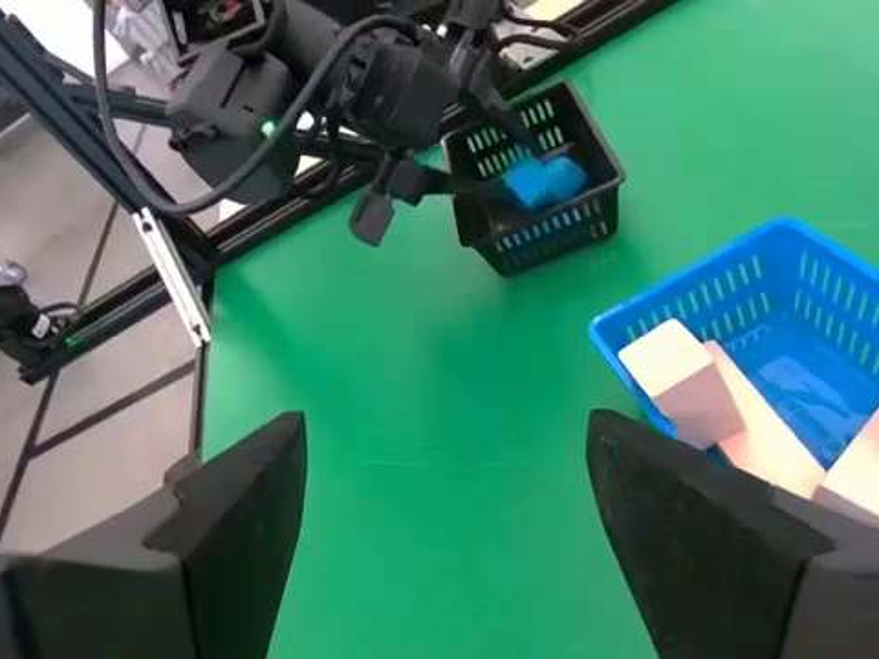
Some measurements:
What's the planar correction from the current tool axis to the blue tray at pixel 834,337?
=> right: 20.0 cm; down: 4.5 cm
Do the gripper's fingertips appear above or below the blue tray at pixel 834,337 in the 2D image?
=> below
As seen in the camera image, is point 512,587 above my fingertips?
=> no
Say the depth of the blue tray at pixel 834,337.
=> approximately 27.7 cm
